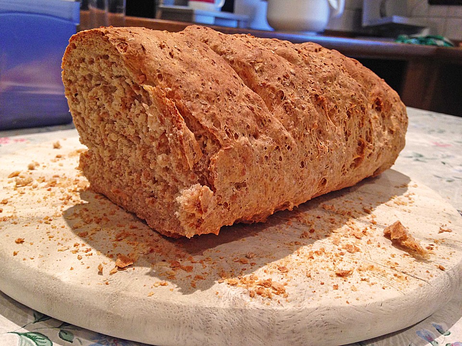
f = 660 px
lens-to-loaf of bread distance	0.314 metres
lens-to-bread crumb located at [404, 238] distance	0.342 metres
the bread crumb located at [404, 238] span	0.026 metres
